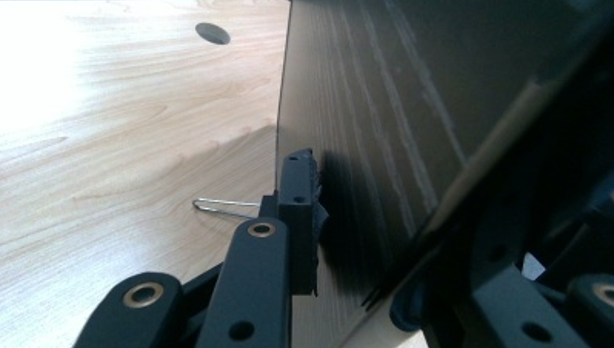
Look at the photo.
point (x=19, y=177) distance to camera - 241 millimeters
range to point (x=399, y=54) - 61 millimeters
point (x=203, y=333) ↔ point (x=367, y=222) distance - 36 millimeters
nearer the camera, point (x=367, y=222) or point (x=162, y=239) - Point (x=367, y=222)
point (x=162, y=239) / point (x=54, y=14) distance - 290 millimeters
